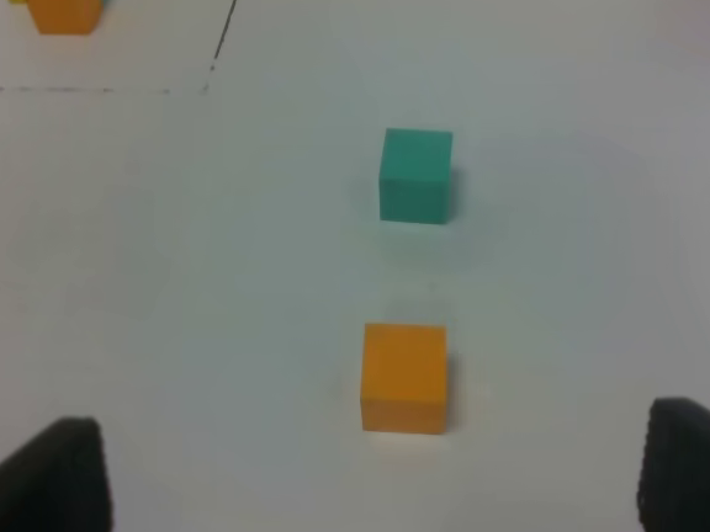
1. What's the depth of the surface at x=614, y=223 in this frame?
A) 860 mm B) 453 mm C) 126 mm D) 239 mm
B
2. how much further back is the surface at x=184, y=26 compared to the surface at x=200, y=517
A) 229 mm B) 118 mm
A
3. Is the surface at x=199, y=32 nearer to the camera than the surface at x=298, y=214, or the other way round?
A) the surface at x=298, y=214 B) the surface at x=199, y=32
A
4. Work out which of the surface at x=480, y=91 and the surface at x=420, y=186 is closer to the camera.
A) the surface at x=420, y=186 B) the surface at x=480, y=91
A
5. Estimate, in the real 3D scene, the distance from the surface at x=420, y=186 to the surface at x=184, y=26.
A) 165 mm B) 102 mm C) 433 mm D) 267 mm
D
